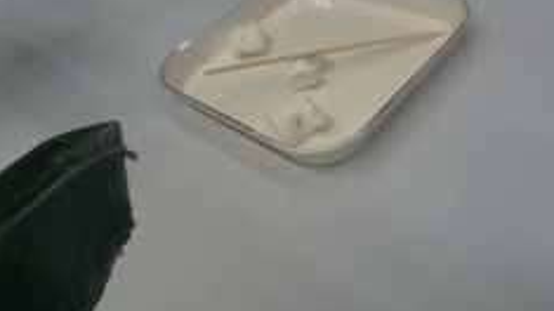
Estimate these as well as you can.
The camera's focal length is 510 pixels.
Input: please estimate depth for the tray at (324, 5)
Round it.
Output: 36 cm
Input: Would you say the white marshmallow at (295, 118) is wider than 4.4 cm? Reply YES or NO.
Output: NO
